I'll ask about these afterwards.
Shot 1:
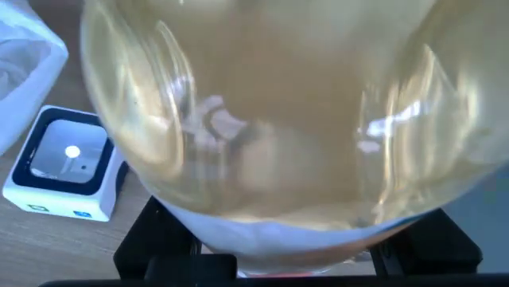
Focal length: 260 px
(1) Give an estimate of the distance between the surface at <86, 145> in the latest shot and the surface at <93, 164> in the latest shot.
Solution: 1.0 inches.
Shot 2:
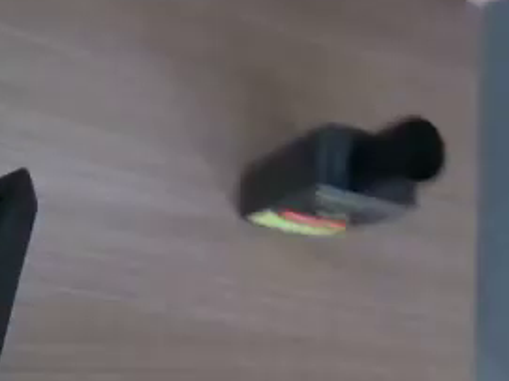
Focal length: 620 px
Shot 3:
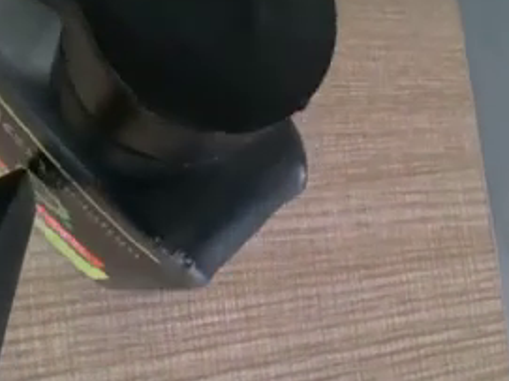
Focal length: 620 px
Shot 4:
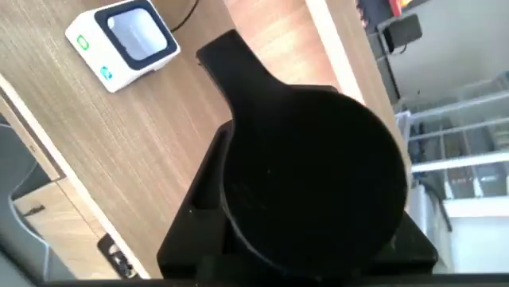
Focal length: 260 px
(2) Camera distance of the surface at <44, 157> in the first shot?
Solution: 10.8 inches.
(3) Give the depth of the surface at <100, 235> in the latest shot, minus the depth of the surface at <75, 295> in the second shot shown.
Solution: 3.4 inches.
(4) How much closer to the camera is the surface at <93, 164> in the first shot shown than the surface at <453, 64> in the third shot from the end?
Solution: 7.0 inches.
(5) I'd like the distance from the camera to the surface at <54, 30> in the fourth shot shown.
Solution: 13.4 inches.
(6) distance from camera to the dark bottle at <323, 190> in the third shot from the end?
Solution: 11.7 inches.
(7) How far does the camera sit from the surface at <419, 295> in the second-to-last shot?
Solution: 9.1 inches.
